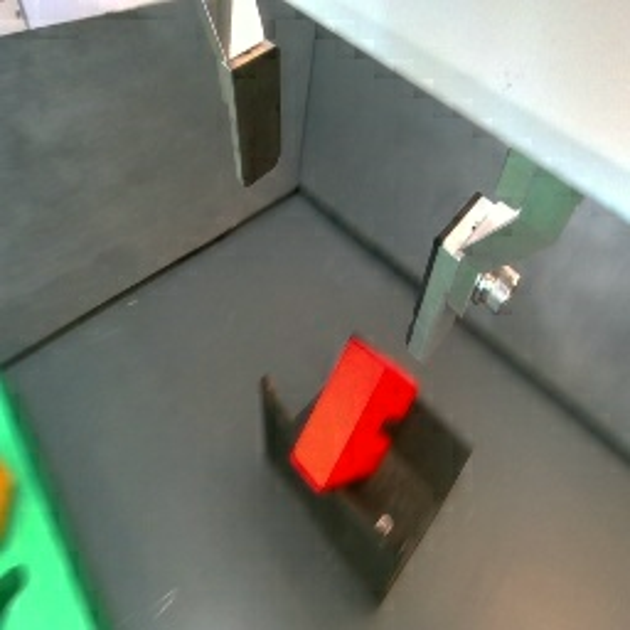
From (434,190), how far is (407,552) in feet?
0.951

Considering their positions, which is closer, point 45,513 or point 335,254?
point 45,513

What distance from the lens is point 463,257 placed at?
0.338 ft

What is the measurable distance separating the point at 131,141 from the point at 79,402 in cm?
21.3

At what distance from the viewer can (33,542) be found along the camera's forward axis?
0.225 meters

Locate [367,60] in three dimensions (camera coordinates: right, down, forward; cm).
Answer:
(7.8, -24.9, 49.4)

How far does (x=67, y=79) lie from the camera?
38.2cm

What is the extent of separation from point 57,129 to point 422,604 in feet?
1.471

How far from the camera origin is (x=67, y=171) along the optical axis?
380mm

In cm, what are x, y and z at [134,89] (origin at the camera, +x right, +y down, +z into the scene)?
(-18.8, -18.6, 41.4)

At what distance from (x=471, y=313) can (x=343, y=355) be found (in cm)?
22.9

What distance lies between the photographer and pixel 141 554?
27.2 centimetres

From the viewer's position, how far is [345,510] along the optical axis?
0.778 ft

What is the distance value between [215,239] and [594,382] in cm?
40.3

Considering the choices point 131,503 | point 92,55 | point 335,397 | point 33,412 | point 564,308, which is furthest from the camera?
point 92,55

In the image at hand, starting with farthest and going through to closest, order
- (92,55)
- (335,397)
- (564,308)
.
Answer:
(92,55), (564,308), (335,397)

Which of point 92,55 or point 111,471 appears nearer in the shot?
point 111,471

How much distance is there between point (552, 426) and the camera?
1.121 ft

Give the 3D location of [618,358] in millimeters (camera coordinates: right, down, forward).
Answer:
(272, 26, 333)

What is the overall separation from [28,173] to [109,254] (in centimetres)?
8.8

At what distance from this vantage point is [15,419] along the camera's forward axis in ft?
0.946

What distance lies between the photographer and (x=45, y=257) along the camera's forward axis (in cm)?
36.9

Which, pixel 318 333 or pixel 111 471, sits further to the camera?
pixel 318 333
